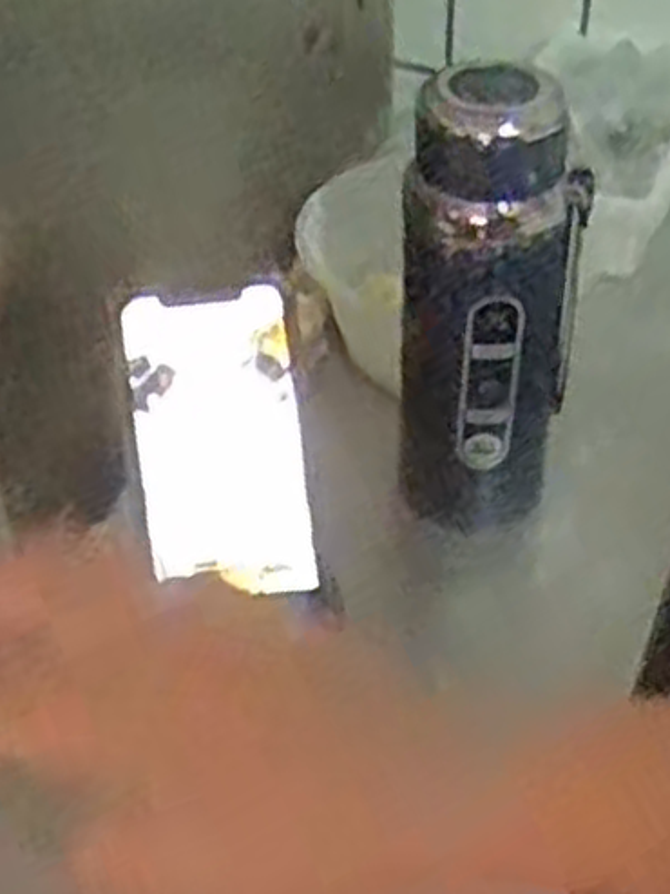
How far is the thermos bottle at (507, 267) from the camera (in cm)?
59.1
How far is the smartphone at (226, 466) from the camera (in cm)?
54.1
